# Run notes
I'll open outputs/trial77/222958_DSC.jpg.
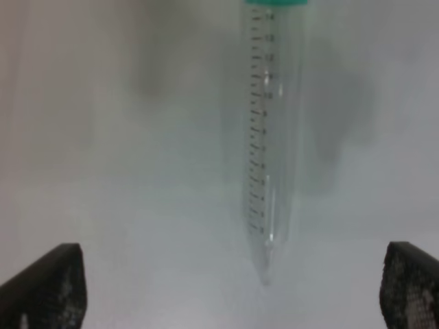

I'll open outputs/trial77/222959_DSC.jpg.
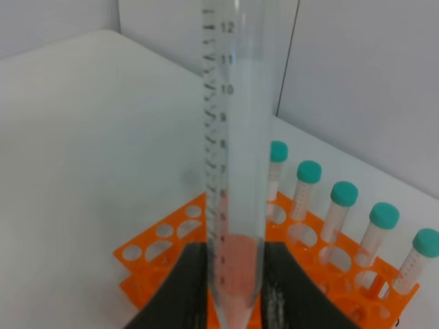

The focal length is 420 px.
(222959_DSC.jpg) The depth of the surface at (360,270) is 371 millimetres.
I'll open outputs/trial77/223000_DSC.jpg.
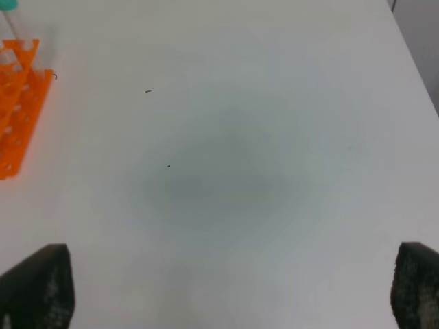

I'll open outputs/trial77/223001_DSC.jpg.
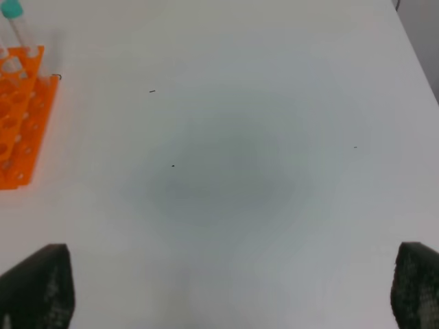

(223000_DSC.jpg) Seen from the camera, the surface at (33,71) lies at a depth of 503 millimetres.
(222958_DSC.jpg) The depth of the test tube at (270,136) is 164 millimetres.
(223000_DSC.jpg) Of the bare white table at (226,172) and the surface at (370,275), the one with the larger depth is the bare white table at (226,172).
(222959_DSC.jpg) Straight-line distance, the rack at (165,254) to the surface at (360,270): 181 millimetres.
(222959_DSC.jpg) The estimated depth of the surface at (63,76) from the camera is 682 millimetres.
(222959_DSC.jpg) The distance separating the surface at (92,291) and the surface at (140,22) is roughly 540 millimetres.
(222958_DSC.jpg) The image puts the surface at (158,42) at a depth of 160 millimetres.
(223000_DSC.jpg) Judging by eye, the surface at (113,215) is 417 millimetres from the camera.
